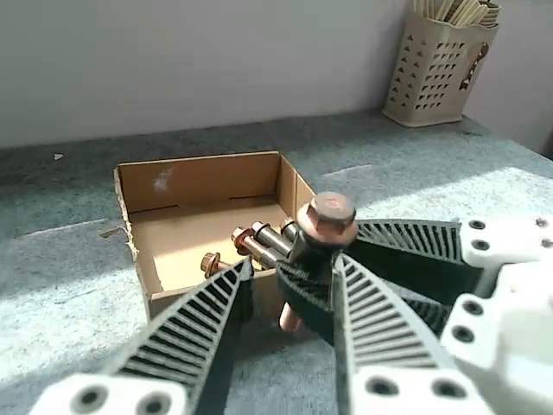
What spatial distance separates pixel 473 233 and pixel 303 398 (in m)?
0.15

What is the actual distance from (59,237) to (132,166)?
8.3 centimetres

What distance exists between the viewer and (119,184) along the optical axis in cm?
30.6

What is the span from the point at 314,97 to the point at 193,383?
557mm

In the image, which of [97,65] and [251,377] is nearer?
[251,377]

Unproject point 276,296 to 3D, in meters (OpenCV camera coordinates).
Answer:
(0.000, 0.062, 0.269)

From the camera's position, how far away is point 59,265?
0.30 meters

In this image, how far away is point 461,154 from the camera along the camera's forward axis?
21.59 inches

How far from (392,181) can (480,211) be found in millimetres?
101

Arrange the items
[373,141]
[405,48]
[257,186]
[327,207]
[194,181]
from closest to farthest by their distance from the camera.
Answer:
[327,207] < [194,181] < [257,186] < [373,141] < [405,48]

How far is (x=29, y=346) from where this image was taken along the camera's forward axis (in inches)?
9.57

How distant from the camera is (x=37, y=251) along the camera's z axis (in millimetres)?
306

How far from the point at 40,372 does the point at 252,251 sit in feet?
0.54

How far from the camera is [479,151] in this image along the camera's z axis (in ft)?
1.85

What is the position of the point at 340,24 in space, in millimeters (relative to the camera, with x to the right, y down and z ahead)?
(89, -251, 538)

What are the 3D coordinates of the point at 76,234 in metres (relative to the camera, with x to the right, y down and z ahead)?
(-0.167, 0.023, 0.327)

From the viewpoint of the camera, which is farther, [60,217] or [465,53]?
[465,53]

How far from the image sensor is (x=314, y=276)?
0.464 feet

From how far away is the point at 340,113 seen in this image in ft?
2.00

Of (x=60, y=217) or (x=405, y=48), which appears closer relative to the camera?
(x=60, y=217)

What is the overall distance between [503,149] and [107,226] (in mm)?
552

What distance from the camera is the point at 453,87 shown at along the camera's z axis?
618 mm

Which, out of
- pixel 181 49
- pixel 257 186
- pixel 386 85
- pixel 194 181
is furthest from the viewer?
pixel 386 85
